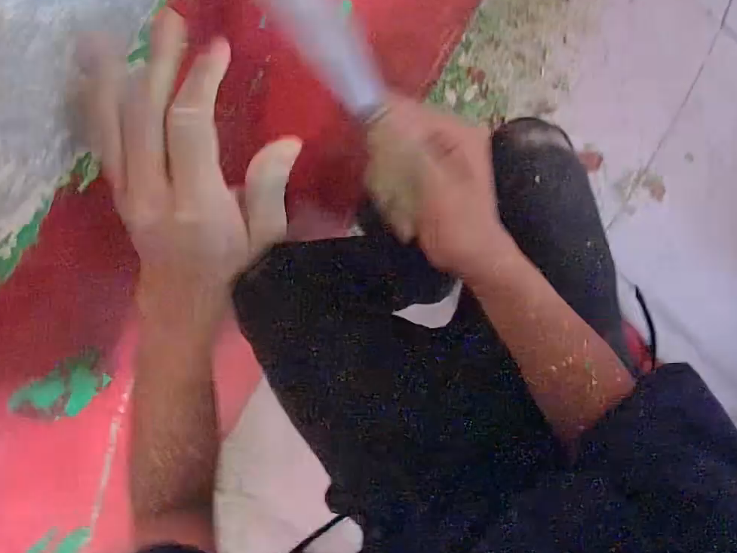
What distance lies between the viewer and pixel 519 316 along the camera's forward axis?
1.076 ft

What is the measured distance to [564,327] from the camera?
12.86 inches

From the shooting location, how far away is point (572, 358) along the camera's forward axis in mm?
332

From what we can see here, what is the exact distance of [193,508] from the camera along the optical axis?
0.305 metres

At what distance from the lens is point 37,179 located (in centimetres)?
21.2

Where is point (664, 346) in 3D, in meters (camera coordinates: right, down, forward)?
(0.674, 0.151, 0.884)

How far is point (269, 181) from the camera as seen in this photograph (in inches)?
8.21

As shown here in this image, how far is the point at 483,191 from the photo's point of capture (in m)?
0.284

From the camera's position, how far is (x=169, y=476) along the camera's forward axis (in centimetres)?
29.8

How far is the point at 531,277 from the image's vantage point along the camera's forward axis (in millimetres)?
314
